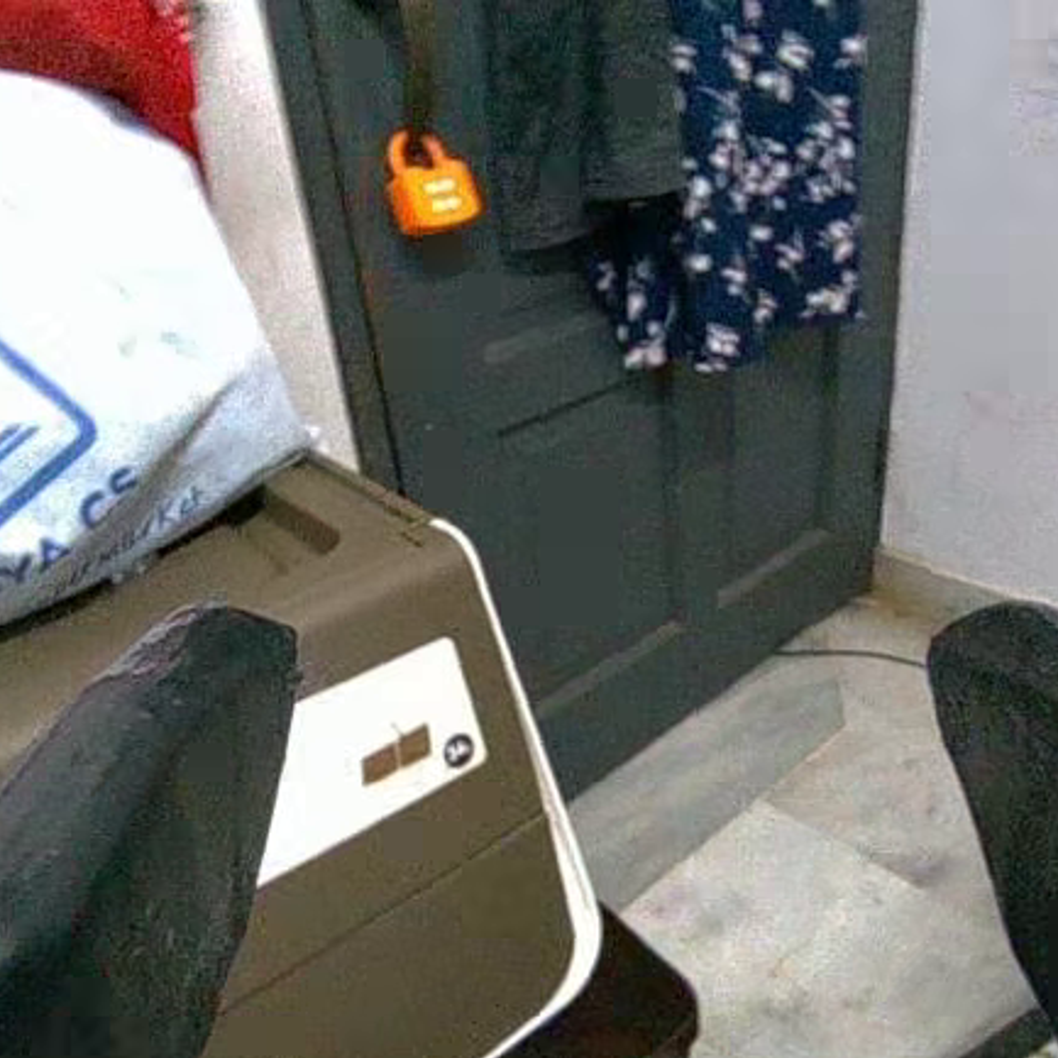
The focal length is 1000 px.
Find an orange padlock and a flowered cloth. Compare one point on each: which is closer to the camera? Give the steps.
Orange padlock: at (433, 196), depth: about 78.6 cm
Flowered cloth: at (748, 255), depth: about 91.6 cm
Comparison: 78.6 < 91.6
Closer: orange padlock
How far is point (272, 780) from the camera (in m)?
0.097
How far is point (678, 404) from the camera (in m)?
1.083
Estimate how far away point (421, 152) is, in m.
0.792
